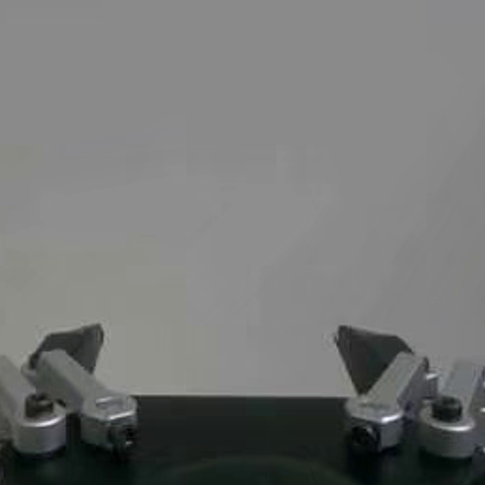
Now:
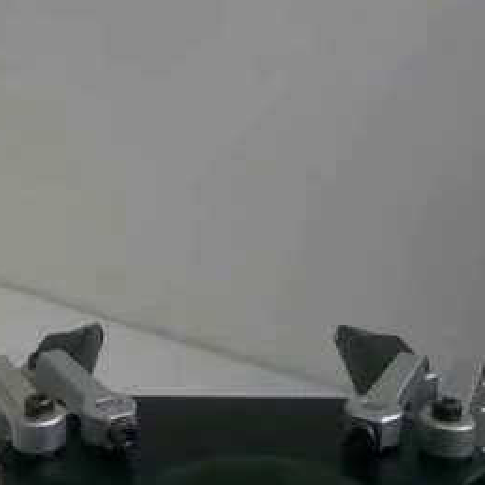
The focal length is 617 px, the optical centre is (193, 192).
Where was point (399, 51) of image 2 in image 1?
[479, 131]
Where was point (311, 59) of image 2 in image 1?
[388, 150]
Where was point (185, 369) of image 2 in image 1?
hidden
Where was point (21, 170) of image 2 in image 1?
[116, 291]
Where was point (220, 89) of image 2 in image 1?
[301, 191]
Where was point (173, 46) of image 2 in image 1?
[248, 155]
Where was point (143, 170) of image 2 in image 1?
[235, 278]
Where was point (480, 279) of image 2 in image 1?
out of view
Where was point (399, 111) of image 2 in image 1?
out of view
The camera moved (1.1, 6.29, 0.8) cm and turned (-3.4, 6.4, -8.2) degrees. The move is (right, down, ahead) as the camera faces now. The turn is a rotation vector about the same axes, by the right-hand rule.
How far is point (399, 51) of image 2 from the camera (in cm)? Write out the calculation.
In image 1: (479, 131)
Lens distortion: small
Corrected for the turn = (479, 131) rotated by (3.4, -6.4, 8.2) degrees = (409, 133)
Disparity in y = 133 − 51 = 82 px
Pixels from centre = 133 − 192 = -59 px
Depth = (focal length × move down − pixels from centre × move ahead) / disparity = (617 × 6.29 − (-59) × 0.8) / 82 = (3880.93 − (-47.2)) / 82 = 3928.13 / 82 = 47.9 cm
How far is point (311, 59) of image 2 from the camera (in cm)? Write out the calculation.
In image 1: (388, 150)
Lens distortion: small
Corrected for the turn = (388, 150) rotated by (3.4, -6.4, 8.2) degrees = (322, 138)
Disparity in y = 138 − 59 = 79 px
Pixels from centre = 138 − 192 = -54 px
Depth = (focal length × move down − pixels from centre × move ahead) / disparity = (617 × 6.29 − (-54) × 0.8) / 79 = (3880.93 − (-43.2)) / 79 = 3924.13 / 79 = 49.7 cm
